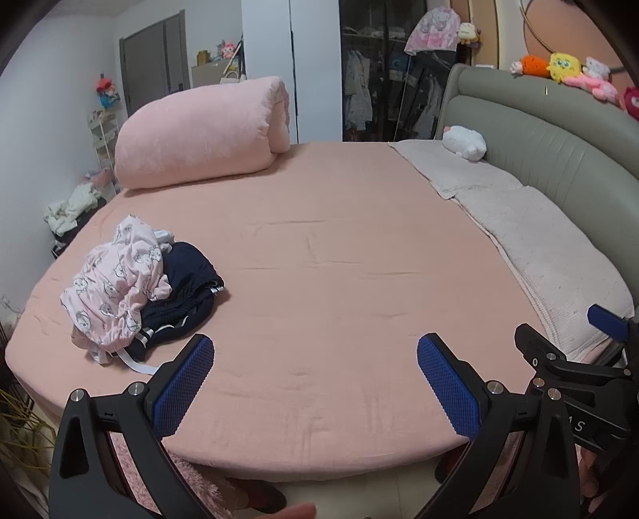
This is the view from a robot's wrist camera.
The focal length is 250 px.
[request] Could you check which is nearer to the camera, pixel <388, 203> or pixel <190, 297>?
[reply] pixel <190, 297>
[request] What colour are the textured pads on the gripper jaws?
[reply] Dark blue
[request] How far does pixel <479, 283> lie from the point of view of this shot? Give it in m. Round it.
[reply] 0.42
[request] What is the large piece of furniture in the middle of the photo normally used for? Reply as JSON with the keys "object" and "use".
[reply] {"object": "bed", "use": "sleeping and resting"}
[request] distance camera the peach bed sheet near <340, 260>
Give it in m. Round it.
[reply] 0.49
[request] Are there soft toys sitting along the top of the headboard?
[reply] Yes, several soft toys are lined up on top of the headboard.
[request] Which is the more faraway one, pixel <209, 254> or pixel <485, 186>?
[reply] pixel <485, 186>
